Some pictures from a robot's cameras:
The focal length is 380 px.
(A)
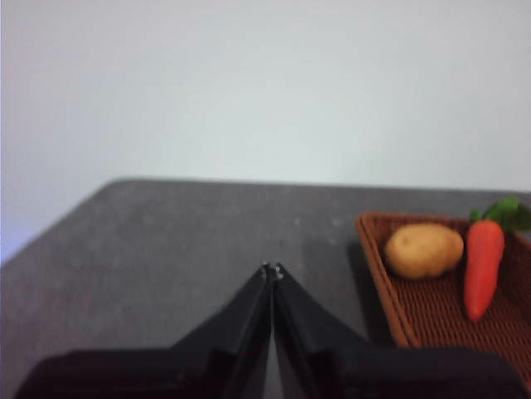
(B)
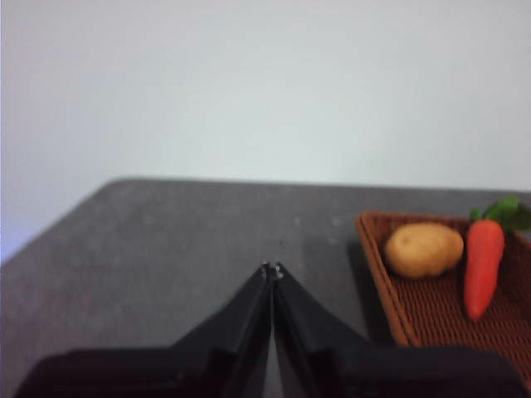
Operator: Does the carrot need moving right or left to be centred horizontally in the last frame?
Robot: Left
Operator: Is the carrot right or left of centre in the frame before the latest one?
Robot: Right
